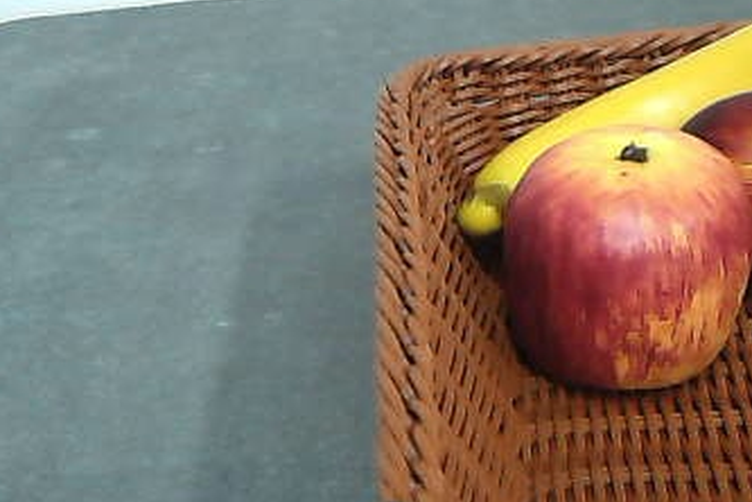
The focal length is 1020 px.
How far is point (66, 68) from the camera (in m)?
0.627
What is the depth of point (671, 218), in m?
0.264
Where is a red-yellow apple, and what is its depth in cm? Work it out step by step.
Location: (628, 249)
Endpoints: (628, 127), (628, 387)
Apparent span = 387 - 127 = 260 px
Real span ≈ 7.3 cm
Distance from the camera = focal length × real span / apparent span = 1020 × 7.3 / 260 = 28.6 cm
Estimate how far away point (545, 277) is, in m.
0.278
